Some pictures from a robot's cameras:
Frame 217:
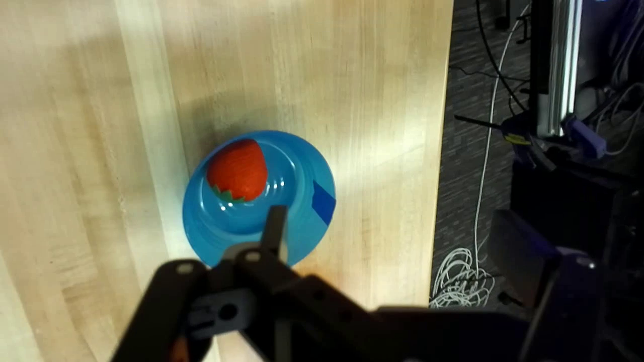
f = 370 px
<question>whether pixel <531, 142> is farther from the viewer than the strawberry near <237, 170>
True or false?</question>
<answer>true</answer>
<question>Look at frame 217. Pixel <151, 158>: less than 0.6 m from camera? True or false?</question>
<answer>true</answer>
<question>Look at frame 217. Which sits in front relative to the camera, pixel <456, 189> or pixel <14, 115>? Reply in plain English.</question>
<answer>Pixel <14, 115> is the nearer one.</answer>
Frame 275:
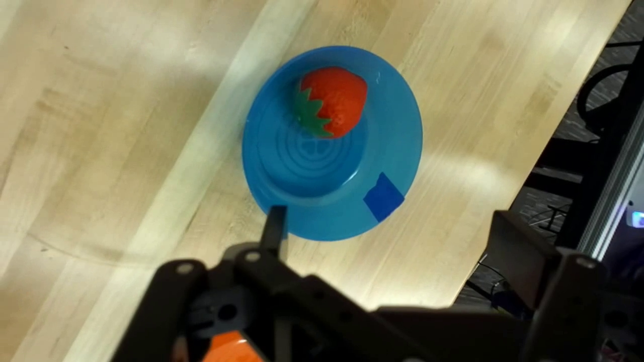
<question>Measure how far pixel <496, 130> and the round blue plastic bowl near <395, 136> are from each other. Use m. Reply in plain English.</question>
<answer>Roughly 0.128 m in a straight line.</answer>
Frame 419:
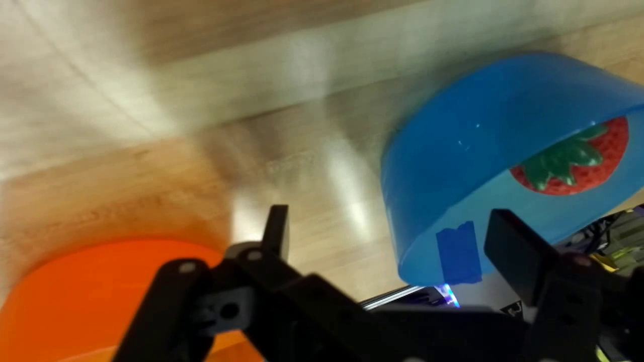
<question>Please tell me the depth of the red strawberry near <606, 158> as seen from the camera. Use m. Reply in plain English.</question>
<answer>Looks like 0.139 m.</answer>
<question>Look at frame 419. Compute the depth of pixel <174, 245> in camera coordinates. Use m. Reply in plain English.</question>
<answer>Roughly 0.163 m.</answer>
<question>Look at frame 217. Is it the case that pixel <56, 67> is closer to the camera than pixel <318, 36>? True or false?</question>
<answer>true</answer>
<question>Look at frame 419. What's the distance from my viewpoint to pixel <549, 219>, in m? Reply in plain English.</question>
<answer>Pixel <549, 219> sits about 0.196 m away.</answer>
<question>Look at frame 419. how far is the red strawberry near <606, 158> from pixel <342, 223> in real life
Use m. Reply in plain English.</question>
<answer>About 0.123 m.</answer>
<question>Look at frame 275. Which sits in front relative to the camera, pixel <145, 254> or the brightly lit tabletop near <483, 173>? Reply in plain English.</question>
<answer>That would be pixel <145, 254>.</answer>
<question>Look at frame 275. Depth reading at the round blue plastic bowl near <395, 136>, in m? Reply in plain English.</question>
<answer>The round blue plastic bowl near <395, 136> sits about 0.265 m away.</answer>
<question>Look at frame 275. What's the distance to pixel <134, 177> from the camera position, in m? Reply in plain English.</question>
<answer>It's about 0.234 m away.</answer>
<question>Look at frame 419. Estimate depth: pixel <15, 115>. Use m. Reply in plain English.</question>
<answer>Around 0.102 m.</answer>
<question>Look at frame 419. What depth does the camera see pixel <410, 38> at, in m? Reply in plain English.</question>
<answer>Looks like 0.124 m.</answer>
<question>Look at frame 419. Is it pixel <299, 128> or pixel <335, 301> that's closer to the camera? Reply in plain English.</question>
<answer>The closer one is pixel <335, 301>.</answer>
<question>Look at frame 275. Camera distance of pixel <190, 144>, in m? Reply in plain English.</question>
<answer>It's about 0.242 m away.</answer>
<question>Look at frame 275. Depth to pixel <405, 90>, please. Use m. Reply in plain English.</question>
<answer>0.238 m or so.</answer>
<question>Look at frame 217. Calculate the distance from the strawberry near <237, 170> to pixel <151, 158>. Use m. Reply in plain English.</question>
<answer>Roughly 0.071 m in a straight line.</answer>
